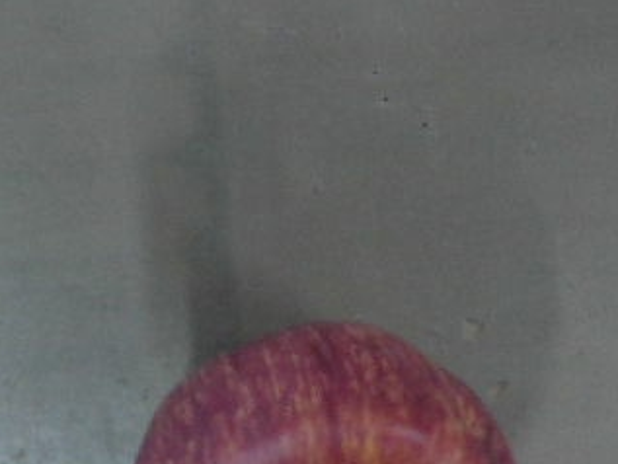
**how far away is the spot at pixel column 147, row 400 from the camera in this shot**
0.188 metres

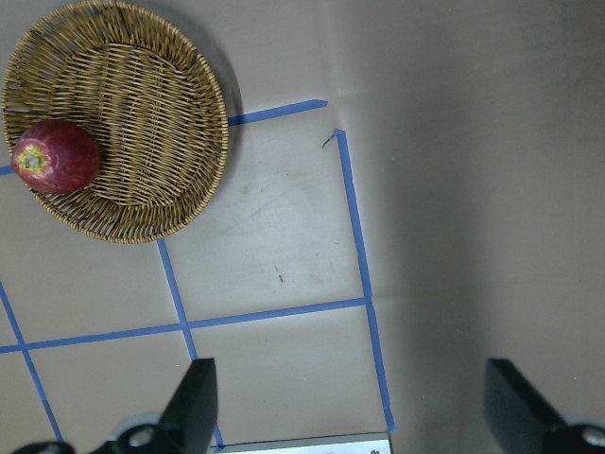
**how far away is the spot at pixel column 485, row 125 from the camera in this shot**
0.461 metres

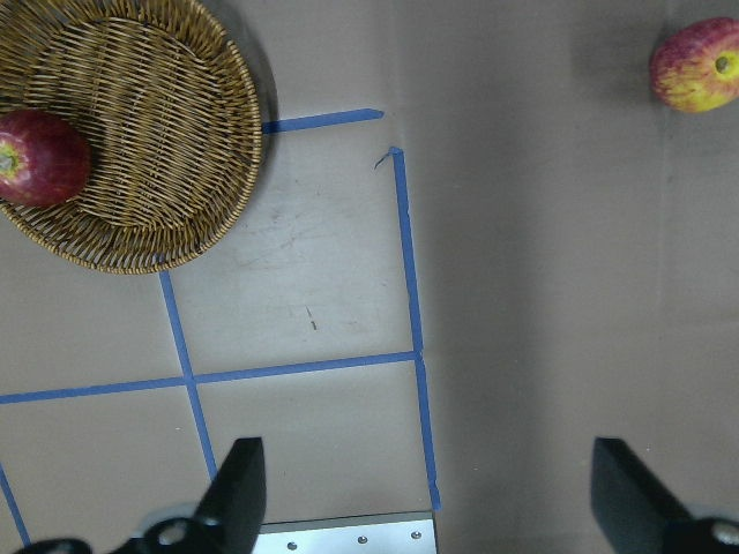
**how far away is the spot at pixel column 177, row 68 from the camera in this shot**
0.456 metres

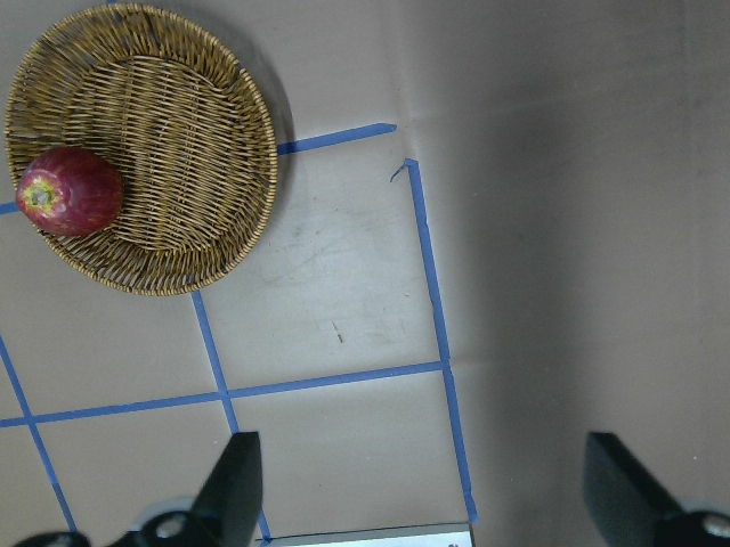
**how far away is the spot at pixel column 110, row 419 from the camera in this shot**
0.589 metres

